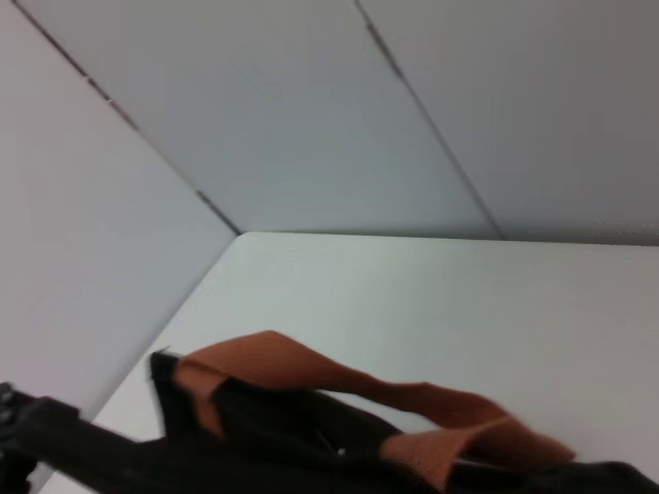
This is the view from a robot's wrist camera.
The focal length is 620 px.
the spot at pixel (198, 83) z-depth = 587 mm.
depth gap the spot at pixel (539, 254) vs the spot at pixel (579, 381) = 91 mm.
the spot at pixel (229, 127) depth estimate = 621 mm.
the spot at pixel (188, 211) camera distance = 790 mm.
depth at the spot at pixel (579, 195) = 434 mm.
the spot at pixel (436, 358) depth estimate = 465 mm.
